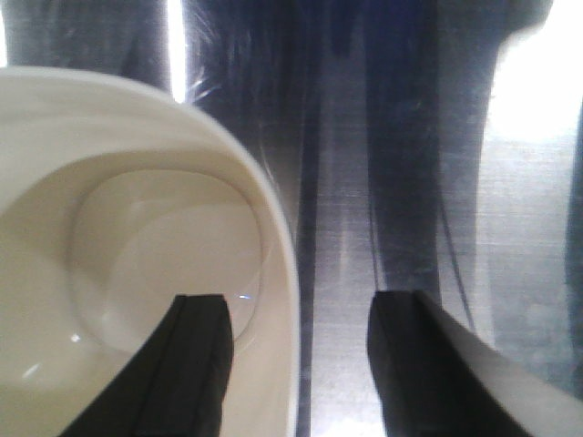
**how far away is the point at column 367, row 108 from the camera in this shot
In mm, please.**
219 mm.

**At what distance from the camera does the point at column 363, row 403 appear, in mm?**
220 mm.

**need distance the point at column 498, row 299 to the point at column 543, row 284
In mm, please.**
22 mm.

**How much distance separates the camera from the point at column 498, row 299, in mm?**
216 mm.

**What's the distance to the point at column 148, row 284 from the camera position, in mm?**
228 mm.

